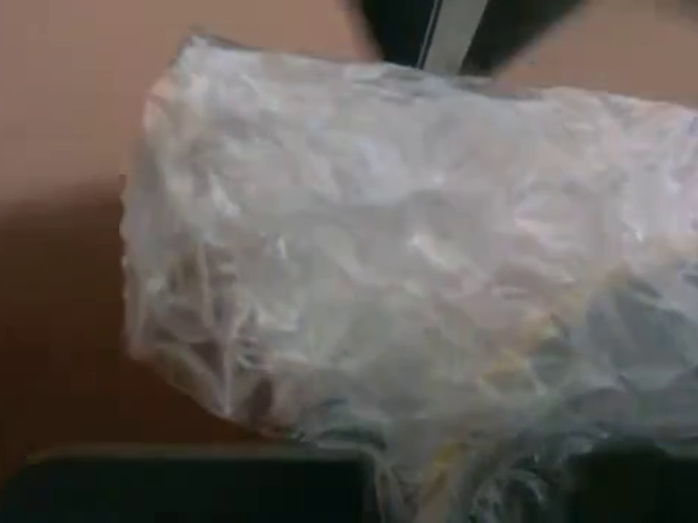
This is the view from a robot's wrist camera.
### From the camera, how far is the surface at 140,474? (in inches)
1.4

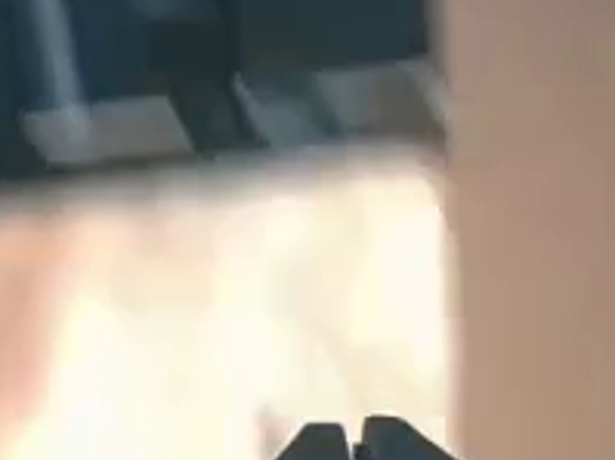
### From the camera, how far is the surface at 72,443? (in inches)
15.7

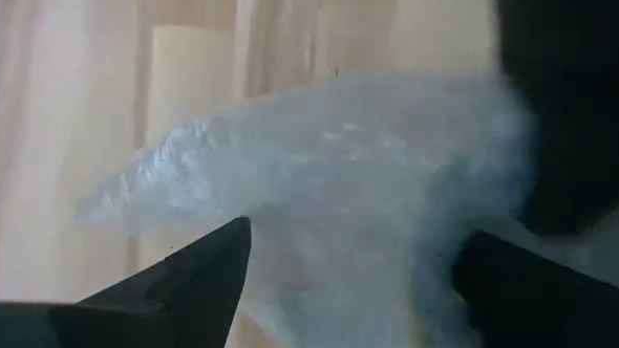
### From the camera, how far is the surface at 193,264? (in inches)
2.8

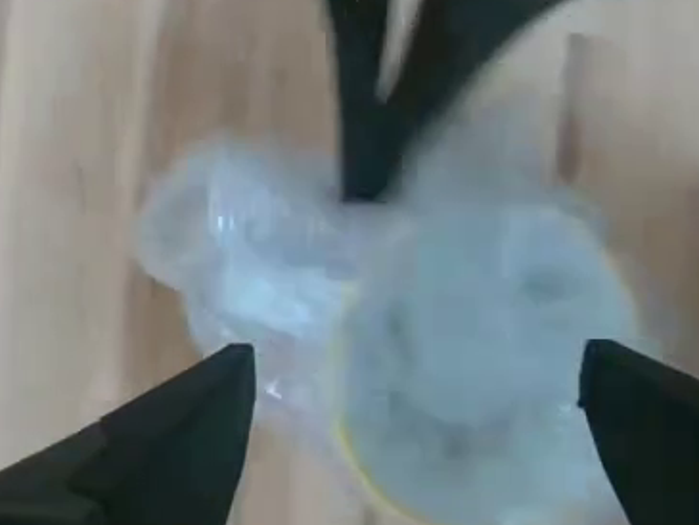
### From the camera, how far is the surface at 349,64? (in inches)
5.9

